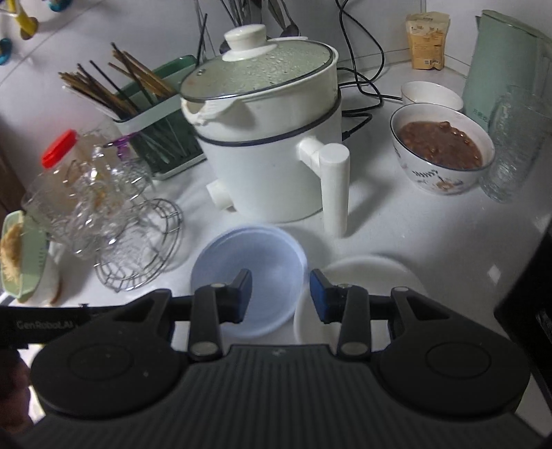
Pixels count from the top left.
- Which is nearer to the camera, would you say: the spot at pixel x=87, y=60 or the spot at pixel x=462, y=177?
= spot at pixel x=462, y=177
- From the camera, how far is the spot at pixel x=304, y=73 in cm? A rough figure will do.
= 19
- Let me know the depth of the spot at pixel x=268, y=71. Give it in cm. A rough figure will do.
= 20
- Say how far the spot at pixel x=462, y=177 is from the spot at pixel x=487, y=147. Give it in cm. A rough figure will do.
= 9
